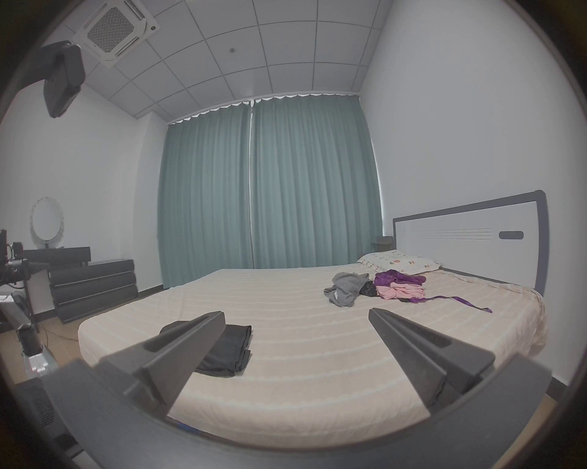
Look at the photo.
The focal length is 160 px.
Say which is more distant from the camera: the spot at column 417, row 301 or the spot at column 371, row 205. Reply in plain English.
It would be the spot at column 371, row 205.
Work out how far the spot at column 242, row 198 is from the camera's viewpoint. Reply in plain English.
Close to 6 feet.
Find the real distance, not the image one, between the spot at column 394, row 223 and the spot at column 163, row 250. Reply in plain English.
The distance is about 10 feet.
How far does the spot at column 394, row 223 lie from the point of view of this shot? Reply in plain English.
I'd say 5 feet.
